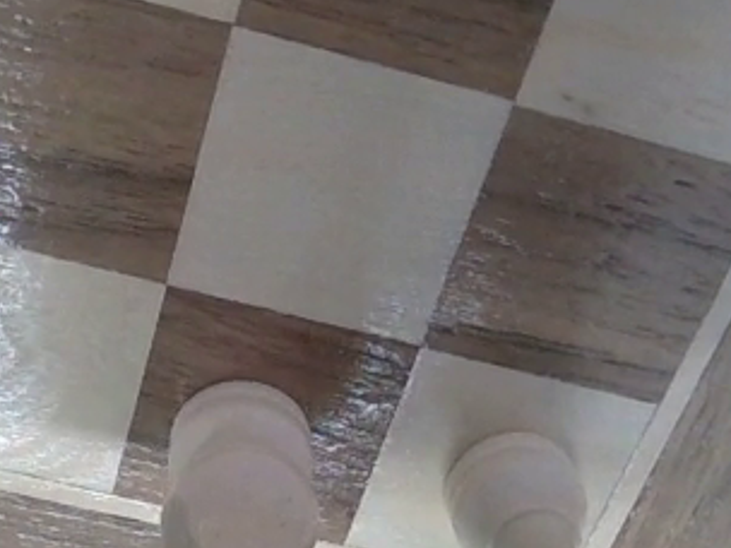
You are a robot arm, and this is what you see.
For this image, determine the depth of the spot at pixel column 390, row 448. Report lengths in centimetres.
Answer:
Maybe 12 centimetres.
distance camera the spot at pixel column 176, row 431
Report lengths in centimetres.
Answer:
The spot at pixel column 176, row 431 sits about 11 centimetres away.
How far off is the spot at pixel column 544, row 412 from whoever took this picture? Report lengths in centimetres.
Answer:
12 centimetres, roughly.
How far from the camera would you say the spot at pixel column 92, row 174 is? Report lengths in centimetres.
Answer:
I'd say 10 centimetres.
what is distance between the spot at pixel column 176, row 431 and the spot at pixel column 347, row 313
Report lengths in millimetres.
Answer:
roughly 25 millimetres
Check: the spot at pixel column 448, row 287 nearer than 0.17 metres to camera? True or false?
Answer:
true
